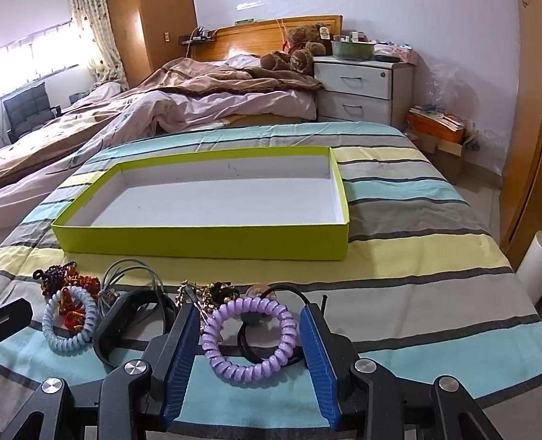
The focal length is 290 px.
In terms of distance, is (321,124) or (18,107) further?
(18,107)

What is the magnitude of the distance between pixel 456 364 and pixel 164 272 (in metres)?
0.220

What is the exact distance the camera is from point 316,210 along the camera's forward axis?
0.891 feet

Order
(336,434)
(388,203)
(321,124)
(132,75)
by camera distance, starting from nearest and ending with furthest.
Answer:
1. (336,434)
2. (388,203)
3. (321,124)
4. (132,75)

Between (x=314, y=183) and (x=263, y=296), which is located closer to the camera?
(x=263, y=296)

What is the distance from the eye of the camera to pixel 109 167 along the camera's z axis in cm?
43.5

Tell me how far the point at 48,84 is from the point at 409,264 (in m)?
3.155

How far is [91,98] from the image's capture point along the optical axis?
213.7 cm

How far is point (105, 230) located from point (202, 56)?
249.7 centimetres

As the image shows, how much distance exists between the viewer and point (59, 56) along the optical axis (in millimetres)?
1949

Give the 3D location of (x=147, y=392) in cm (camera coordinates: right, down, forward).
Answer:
(-3.4, 4.9, 6.6)

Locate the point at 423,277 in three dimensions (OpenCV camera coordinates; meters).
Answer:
(0.116, 0.041, 0.194)

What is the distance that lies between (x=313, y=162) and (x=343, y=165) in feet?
0.163

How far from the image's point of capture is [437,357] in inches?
5.45

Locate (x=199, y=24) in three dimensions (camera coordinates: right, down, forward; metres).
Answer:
(-0.617, -1.842, 2.177)

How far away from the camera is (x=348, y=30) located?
4.751ft

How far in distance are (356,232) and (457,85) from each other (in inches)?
60.38

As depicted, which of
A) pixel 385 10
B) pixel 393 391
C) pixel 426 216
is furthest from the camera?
pixel 385 10

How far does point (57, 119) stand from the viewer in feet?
5.094

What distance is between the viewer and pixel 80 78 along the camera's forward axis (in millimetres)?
2194

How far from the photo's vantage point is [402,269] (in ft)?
0.666

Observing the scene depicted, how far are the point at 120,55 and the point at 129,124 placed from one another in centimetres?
231.3

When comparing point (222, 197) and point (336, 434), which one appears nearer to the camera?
point (336, 434)
